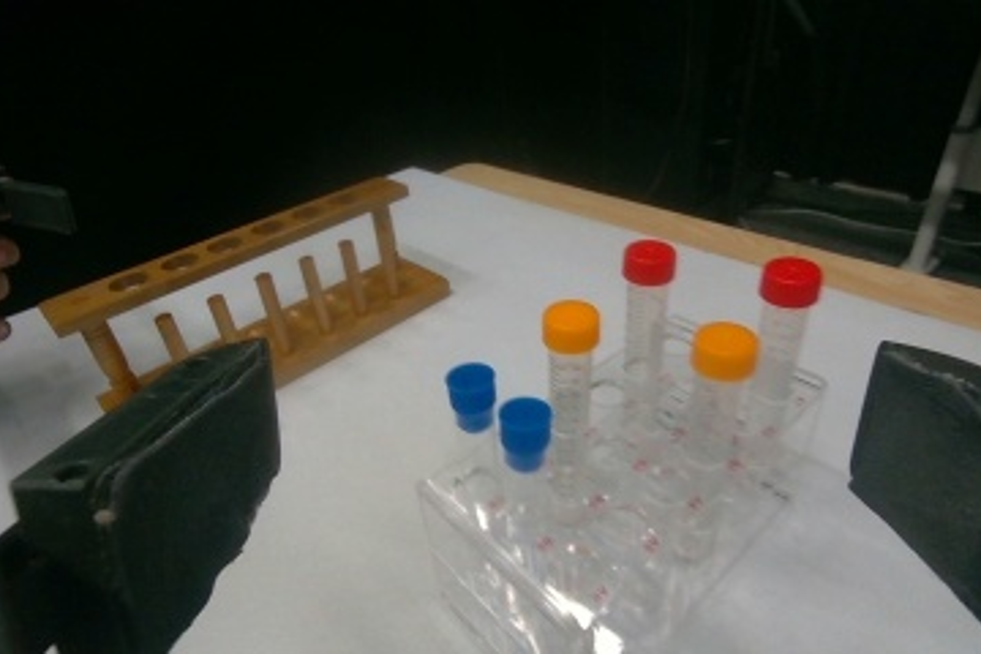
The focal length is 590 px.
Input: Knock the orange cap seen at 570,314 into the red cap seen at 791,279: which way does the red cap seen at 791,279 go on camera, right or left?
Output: right
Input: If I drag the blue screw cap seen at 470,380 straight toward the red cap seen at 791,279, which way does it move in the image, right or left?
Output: right
